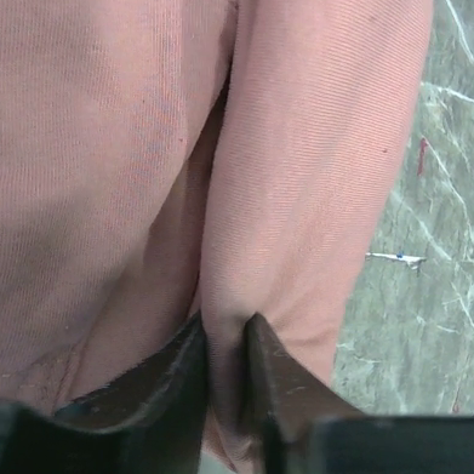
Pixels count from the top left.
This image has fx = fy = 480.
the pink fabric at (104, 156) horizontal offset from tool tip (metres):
left 0.029
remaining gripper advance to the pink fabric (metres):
0.013
